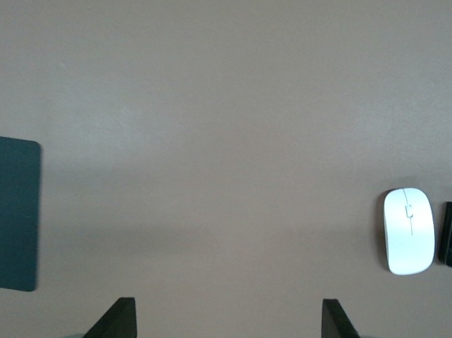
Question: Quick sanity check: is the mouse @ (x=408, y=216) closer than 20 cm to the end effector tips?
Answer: No.

